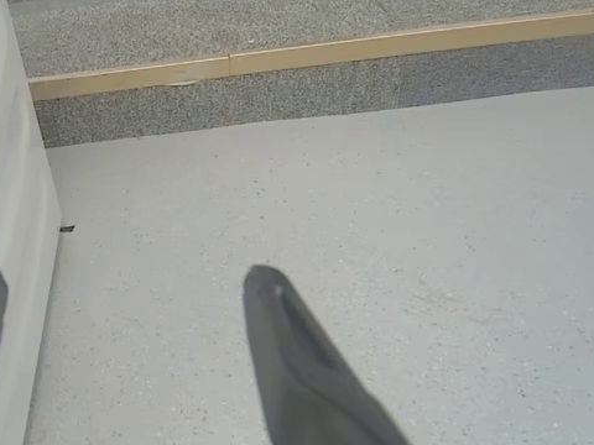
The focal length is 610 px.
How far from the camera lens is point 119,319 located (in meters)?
0.62

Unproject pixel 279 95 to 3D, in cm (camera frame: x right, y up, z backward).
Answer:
(-2.7, 18.3, -90.2)

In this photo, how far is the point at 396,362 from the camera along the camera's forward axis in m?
0.60

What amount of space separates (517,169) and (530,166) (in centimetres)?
1.7

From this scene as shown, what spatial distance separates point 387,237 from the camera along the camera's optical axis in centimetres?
73.5

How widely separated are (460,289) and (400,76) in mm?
368

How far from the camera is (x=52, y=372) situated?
22.11 inches

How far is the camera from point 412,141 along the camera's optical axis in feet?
2.92

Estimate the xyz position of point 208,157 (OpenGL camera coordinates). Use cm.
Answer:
(-12.2, 9.0, -85.2)

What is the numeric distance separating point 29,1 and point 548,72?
2.652 ft

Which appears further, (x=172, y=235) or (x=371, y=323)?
(x=172, y=235)

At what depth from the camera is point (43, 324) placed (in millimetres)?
606

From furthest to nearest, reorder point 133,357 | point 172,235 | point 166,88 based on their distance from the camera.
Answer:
point 166,88, point 172,235, point 133,357

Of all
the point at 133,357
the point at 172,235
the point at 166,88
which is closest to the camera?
the point at 133,357

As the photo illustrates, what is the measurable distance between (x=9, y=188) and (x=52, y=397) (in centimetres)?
20.1

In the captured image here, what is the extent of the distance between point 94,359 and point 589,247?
0.53 meters

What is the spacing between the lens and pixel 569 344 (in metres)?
0.63

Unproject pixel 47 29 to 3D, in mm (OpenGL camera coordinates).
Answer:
(-400, 318, -925)

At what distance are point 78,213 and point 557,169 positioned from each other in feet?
1.94

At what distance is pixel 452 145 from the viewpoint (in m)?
0.88

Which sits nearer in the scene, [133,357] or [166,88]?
[133,357]

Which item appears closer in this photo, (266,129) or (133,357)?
(133,357)

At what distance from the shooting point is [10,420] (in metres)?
0.46
